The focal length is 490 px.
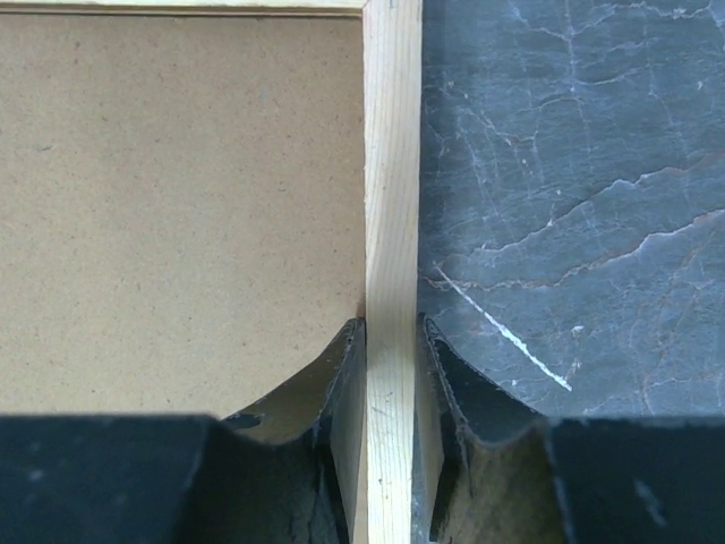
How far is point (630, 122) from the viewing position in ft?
0.47

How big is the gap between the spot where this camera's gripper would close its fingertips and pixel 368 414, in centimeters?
3.2

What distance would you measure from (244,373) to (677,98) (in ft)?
0.53

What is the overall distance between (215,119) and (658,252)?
0.15 m

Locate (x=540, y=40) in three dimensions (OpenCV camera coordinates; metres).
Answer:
(0.052, -0.067, 0.138)

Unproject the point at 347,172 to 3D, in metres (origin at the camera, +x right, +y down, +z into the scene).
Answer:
(-0.004, -0.030, 0.148)

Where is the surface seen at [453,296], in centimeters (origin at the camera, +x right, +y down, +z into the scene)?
(3.1, 0.8, 16.2)

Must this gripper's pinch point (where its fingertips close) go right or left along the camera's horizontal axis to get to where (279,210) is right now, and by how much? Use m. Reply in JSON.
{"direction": "left", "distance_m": 0.034}

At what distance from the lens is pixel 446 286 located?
0.528 ft

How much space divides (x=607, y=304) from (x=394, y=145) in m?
0.09

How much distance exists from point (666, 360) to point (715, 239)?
4.5 centimetres

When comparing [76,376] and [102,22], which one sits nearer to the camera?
[102,22]

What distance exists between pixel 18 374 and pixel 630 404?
211 millimetres

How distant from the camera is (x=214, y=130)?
0.476 feet

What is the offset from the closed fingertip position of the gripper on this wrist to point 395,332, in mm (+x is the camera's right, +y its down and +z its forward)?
(2, 2, 5)

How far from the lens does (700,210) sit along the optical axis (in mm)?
151

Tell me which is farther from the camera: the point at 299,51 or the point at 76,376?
the point at 76,376

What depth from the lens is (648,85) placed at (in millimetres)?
141

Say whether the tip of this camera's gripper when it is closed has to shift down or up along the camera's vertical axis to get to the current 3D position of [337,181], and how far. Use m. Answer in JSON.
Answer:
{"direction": "up", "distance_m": 0.044}

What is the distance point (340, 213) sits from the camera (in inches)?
5.97

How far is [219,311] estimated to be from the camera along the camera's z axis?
0.526 feet

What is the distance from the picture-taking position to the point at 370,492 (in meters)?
0.17

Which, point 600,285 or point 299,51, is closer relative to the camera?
point 299,51

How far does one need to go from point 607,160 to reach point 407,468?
12.0 centimetres

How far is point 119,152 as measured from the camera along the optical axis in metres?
0.15
